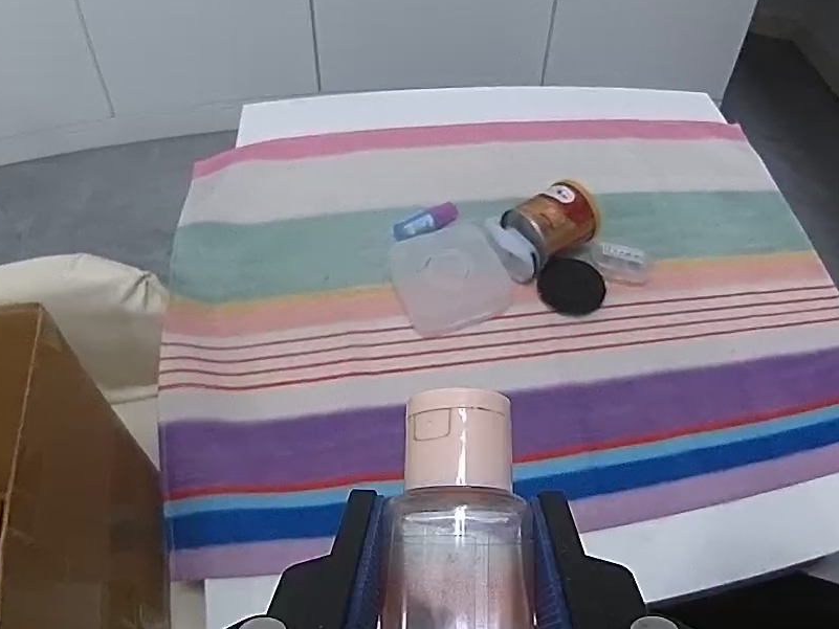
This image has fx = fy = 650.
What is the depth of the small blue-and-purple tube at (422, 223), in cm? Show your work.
Actual span ~ 6.1 cm
Opposite edges: (391, 235), (457, 210)
Apparent span = sqrt((457 - 391)**2 + (235 - 210)**2) = 71 px
Depth = focal length * actual span / apparent span = 650 * 6.1 / 71 = 55.8 cm
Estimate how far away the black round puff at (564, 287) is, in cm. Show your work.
Actual span ~ 5.7 cm
Opposite edges: (536, 287), (605, 287)
Apparent span = 605 - 536 = 69 px
Depth = focal length * actual span / apparent span = 650 * 5.7 / 69 = 53.7 cm
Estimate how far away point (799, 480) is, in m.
0.427
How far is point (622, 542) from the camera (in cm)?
40.1
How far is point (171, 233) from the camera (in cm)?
113.0
